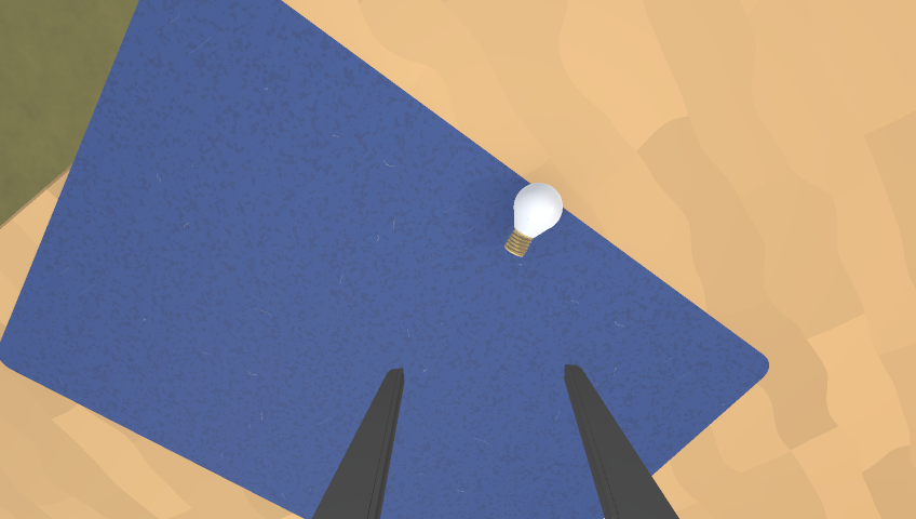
left shift needed to align gripper with the bulb? Yes or no? -> No
How far does pixel (352, 127) sit from the gripper fingertips? No need to be exact. -> 18 cm
Would a 20 cm advance of the TCP along its approach vector fall short of the bulb? Yes or no? -> No
Where does pixel (526, 502) sit relative to the end effector, in its frame, along all three axes? No need to be exact. -> Right: 4 cm, down: 22 cm, forward: 15 cm
What is the Euclidean distance from the gripper fingertips to pixel (652, 194)? No need to be exact. -> 19 cm
